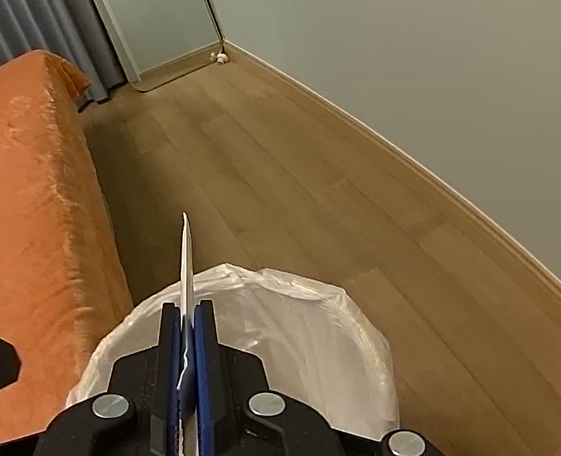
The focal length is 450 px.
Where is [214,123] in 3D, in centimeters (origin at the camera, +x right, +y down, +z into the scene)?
(-23.8, -38.7, 161.3)

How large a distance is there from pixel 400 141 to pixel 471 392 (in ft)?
2.233

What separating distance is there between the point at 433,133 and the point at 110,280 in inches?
31.63

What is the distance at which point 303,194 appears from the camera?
1254mm

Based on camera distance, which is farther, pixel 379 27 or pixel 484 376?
pixel 379 27

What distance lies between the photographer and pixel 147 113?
1783 mm

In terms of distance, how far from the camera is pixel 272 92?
1693 mm

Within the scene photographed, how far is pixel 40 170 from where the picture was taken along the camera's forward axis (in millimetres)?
691

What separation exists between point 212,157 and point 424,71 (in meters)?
0.770

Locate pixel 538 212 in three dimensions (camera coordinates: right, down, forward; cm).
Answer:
(54.3, -2.4, 82.0)

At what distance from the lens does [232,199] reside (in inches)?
50.81

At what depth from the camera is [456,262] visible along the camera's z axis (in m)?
0.998

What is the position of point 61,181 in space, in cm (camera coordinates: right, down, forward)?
(-36.8, -7.7, 69.0)

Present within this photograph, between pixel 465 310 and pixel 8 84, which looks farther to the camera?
pixel 8 84

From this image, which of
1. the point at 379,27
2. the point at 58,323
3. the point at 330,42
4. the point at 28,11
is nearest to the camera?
the point at 58,323

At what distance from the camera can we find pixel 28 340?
42.3 centimetres

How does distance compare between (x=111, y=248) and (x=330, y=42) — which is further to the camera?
(x=330, y=42)

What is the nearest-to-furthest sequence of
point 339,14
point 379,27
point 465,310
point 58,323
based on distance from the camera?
point 58,323 < point 465,310 < point 379,27 < point 339,14

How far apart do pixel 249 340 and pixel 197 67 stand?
5.961ft

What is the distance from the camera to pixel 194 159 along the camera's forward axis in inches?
57.82

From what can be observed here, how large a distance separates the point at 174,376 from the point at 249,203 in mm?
1176

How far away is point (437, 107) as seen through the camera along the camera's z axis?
3.192 feet

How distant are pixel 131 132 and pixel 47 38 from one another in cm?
62.4
